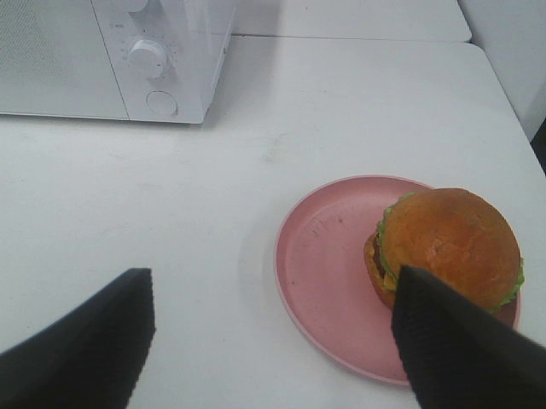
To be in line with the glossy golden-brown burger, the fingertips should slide 124 mm to the right.
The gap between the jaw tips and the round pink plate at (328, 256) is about 298 mm.
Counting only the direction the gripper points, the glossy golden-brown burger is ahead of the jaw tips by 157 mm.
